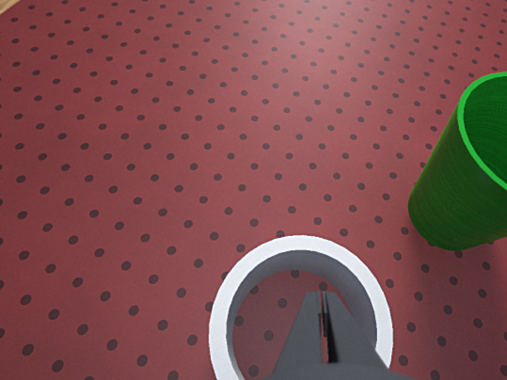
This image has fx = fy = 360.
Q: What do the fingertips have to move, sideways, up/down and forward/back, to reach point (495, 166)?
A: right 0.126m; up 0.051m; forward 0.104m
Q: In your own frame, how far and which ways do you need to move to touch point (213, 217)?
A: left 0.073m; up 0.014m; forward 0.098m
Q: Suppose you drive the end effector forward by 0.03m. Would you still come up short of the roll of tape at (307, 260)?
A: yes
